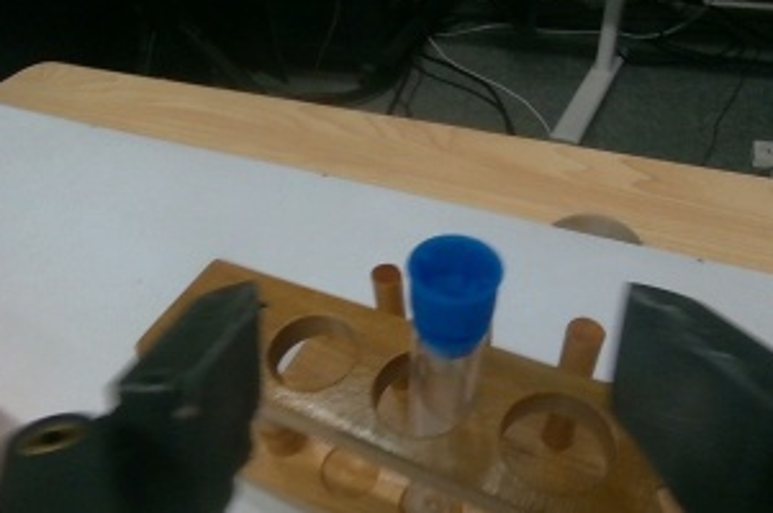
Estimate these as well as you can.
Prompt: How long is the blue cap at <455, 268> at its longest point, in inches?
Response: Roughly 0.8 in at its longest.

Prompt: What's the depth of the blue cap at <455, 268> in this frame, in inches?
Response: It's 3.8 in away.

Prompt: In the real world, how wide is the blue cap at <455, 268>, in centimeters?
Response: Around 1.3 cm, I'd say.

